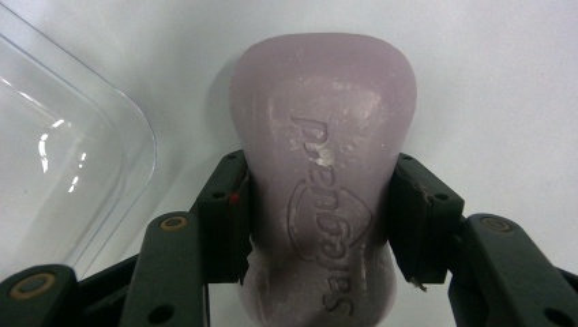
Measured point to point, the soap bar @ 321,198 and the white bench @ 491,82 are 7.8 cm apart.
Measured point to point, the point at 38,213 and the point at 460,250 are 14.4 cm apart.
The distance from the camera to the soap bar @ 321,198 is 7.2 cm.
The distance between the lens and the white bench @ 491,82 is 10.1 cm.
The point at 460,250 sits 6.8 cm from the camera.
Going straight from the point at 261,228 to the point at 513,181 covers 9.7 cm.
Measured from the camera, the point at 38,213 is 11.3 cm away.
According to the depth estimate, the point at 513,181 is 11.0 cm from the camera.
